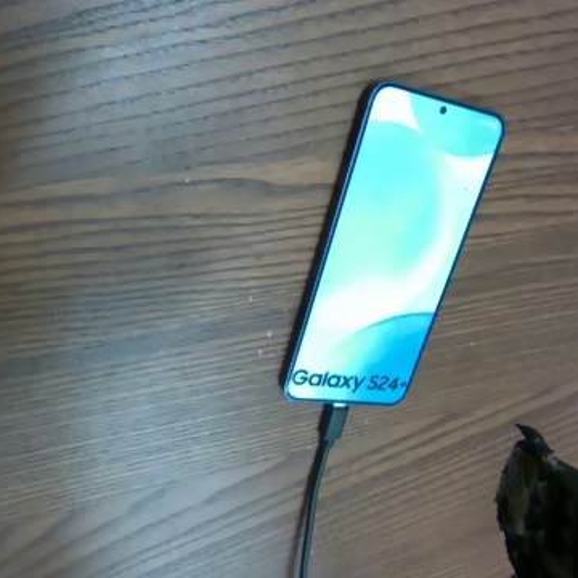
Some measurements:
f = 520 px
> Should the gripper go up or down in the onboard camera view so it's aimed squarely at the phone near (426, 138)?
up
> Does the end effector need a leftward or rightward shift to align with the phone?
right
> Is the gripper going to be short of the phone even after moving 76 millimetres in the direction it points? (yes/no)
yes
